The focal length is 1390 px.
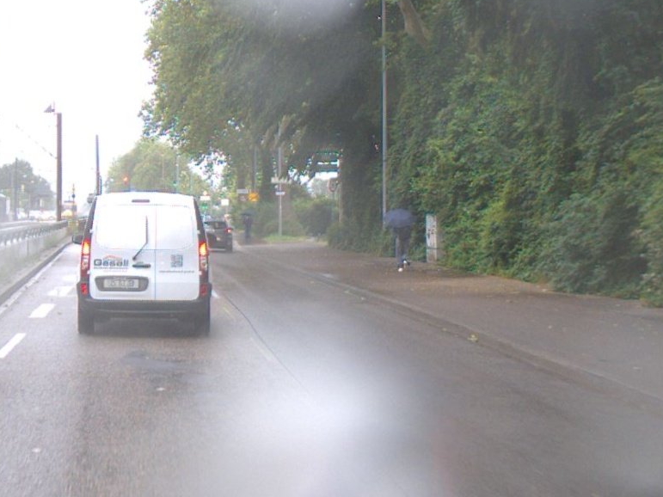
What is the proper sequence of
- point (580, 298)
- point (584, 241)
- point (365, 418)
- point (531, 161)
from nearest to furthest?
point (365, 418) < point (580, 298) < point (584, 241) < point (531, 161)

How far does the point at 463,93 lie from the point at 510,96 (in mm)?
2743

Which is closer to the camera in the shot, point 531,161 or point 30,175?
point 30,175

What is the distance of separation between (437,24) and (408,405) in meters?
34.1

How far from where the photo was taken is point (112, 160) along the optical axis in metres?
16.8

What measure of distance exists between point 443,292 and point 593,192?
347cm

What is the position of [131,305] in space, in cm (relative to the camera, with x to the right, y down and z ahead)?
(-243, 67, 1684)

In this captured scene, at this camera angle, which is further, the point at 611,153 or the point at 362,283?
the point at 362,283

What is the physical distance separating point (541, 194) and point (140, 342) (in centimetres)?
1601

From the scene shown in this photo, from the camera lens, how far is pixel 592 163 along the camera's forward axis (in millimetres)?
28031

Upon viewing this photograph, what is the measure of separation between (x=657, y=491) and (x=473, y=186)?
29.7 metres

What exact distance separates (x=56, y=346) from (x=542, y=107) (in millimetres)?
18059

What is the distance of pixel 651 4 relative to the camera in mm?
28026

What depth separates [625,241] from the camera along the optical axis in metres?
26.5

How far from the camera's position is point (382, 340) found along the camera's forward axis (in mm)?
17851

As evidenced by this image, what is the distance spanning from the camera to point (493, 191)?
37.7 m

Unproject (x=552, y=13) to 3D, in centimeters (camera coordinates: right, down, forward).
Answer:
(442, -454, 2878)

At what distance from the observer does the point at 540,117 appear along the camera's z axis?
3149cm

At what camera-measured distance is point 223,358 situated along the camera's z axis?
48.9ft

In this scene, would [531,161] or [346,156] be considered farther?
[346,156]

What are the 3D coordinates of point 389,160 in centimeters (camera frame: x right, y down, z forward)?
(187, -280, 4661)

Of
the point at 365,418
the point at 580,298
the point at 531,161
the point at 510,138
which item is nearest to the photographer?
the point at 365,418

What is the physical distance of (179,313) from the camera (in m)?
17.1
